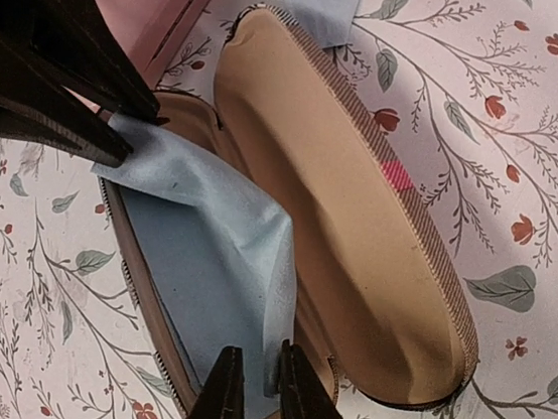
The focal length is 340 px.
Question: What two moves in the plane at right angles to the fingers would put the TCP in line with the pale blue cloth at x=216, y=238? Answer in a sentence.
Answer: Move the gripper 1.6 centimetres left and 1.6 centimetres up.

